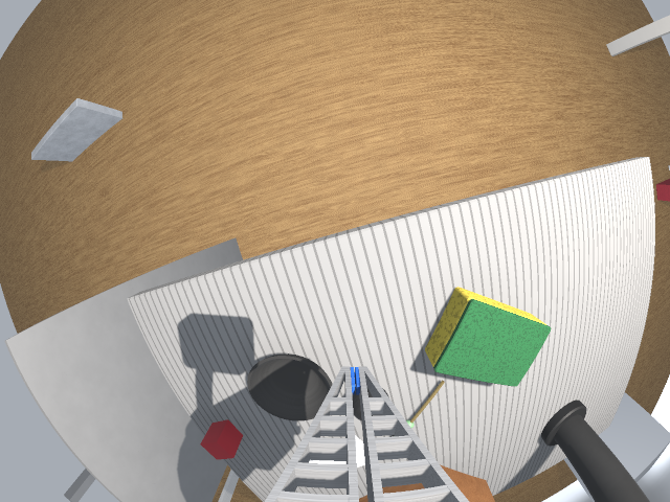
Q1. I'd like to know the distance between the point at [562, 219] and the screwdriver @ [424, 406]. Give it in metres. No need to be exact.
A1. Roughly 0.25 meters.

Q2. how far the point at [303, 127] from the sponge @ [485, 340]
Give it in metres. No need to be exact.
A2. Estimated: 1.12 meters.

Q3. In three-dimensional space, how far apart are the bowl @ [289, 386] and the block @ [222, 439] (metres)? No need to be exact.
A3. Estimated: 0.12 meters.

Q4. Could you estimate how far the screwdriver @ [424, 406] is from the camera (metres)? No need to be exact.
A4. I'd estimate 0.25 meters.

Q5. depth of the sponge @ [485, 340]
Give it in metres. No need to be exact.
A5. Somewhere near 0.20 meters.

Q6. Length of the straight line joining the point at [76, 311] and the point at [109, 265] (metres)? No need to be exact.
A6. The distance is about 1.31 meters.

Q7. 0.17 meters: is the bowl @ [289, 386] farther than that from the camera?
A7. yes

